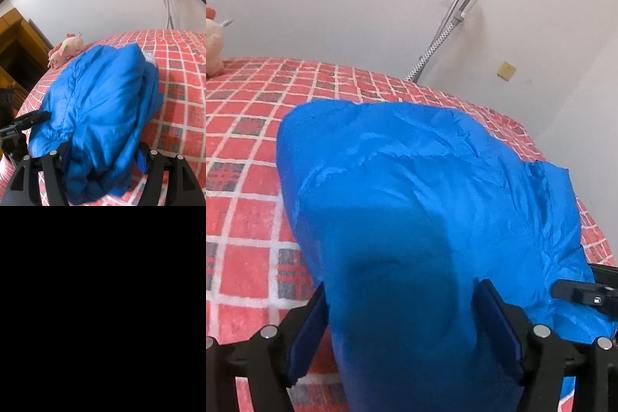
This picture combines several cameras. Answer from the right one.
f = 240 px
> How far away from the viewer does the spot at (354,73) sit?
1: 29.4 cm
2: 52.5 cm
2
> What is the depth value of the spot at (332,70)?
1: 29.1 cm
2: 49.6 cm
2
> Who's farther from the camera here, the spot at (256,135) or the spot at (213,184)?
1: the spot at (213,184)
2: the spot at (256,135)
2
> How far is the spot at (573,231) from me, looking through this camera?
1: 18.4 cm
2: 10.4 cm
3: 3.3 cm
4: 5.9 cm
1
